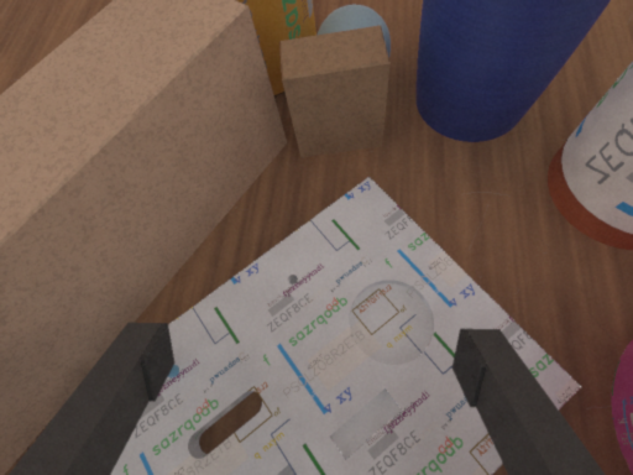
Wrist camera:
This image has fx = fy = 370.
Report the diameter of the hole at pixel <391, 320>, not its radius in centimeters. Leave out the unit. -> 3.6
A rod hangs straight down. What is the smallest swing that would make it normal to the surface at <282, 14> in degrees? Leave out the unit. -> 90
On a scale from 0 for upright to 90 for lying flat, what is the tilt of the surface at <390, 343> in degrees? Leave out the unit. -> 90
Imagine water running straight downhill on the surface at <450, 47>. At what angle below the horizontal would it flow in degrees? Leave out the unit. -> 87
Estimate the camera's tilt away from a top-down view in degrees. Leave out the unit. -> 23
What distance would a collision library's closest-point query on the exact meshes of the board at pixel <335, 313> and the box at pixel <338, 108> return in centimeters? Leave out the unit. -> 2.5
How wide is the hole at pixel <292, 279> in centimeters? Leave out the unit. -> 0.5
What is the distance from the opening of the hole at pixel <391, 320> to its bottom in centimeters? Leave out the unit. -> 0.6
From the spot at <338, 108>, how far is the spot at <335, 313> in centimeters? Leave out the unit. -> 9.6
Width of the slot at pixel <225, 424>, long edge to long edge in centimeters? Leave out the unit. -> 1.0
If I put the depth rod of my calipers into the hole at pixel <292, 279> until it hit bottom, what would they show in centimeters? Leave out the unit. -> 0.6
